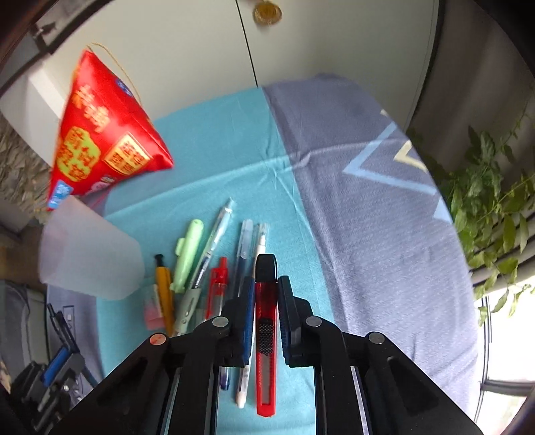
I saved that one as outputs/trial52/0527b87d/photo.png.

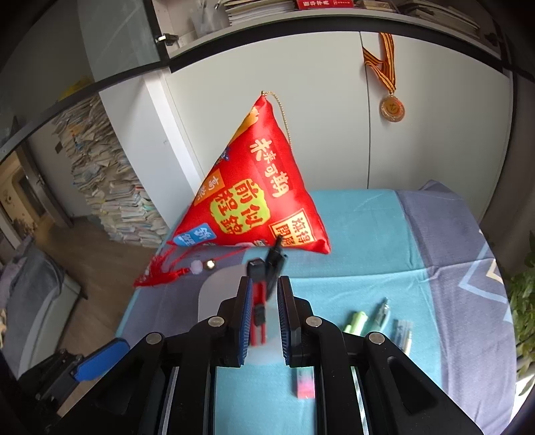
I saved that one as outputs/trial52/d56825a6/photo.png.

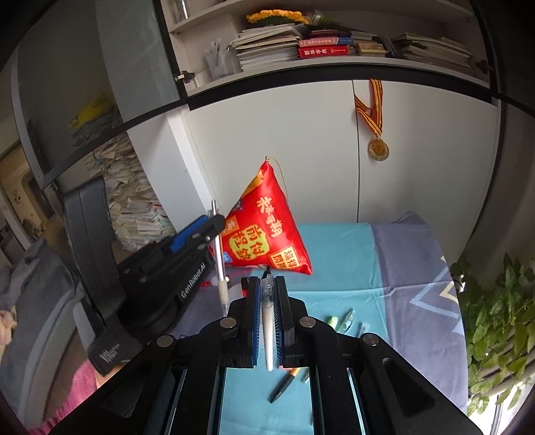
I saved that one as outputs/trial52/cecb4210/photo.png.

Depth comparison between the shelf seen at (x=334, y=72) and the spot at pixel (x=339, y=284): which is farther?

shelf seen at (x=334, y=72)

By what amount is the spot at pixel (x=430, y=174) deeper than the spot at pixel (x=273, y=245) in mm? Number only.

132

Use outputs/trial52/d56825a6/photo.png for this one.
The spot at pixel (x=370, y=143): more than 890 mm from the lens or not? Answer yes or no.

No.

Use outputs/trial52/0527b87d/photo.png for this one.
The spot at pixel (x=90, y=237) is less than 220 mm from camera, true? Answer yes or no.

Yes.

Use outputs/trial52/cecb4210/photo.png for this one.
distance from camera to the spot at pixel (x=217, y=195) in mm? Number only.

773

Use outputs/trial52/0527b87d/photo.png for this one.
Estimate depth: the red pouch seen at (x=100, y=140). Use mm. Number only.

156

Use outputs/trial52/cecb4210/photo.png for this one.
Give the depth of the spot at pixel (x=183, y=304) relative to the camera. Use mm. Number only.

115

